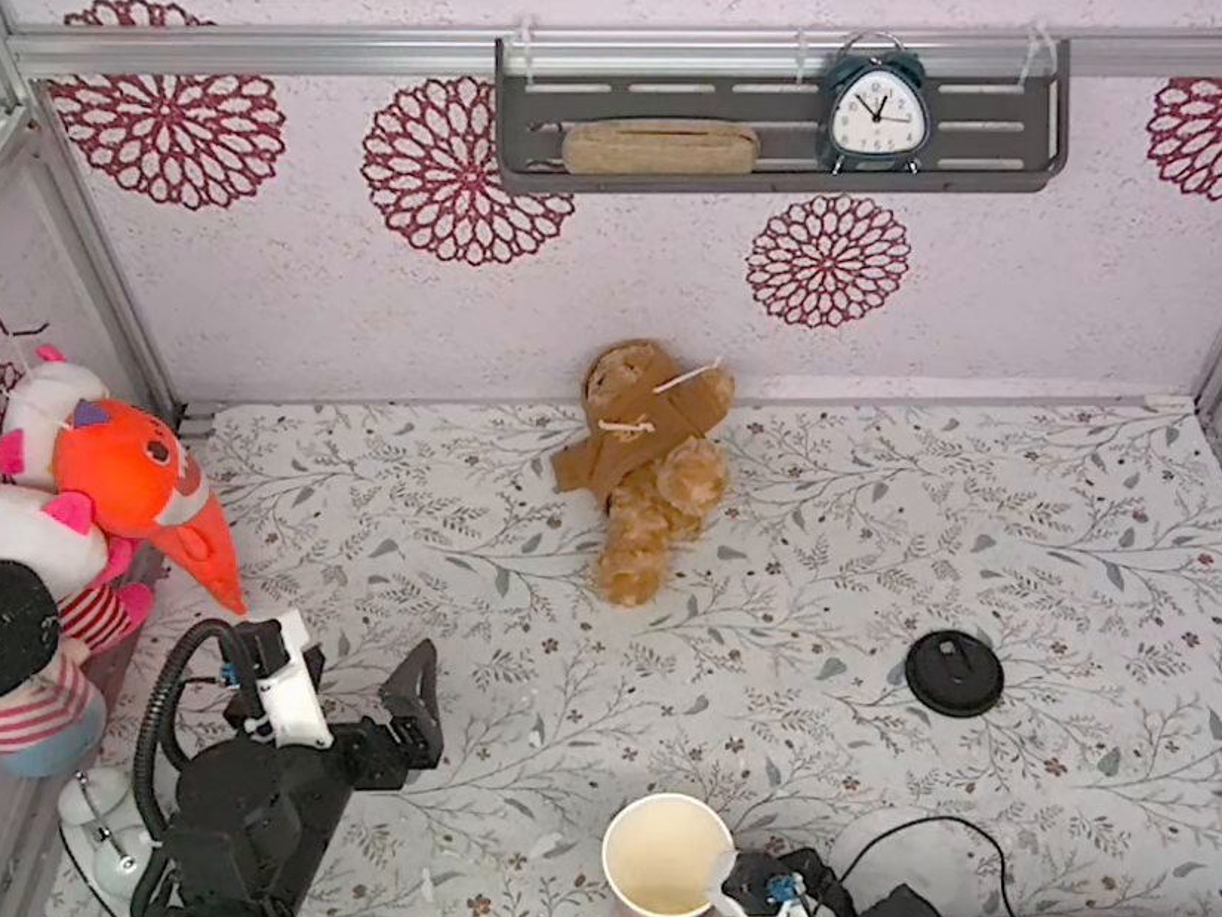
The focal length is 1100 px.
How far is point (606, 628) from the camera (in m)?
1.053
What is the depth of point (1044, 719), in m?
0.996
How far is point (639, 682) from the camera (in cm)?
101.6
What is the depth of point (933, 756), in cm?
97.5
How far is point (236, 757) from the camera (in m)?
0.622
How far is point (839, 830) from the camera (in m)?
0.925
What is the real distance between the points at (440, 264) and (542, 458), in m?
0.228
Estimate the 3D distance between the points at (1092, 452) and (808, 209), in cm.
41.6
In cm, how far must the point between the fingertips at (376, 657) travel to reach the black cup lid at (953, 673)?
52.1
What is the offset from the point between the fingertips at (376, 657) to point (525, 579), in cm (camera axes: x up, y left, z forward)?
3.8, -7.8, 28.7
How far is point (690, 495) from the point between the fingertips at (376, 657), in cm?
31.5
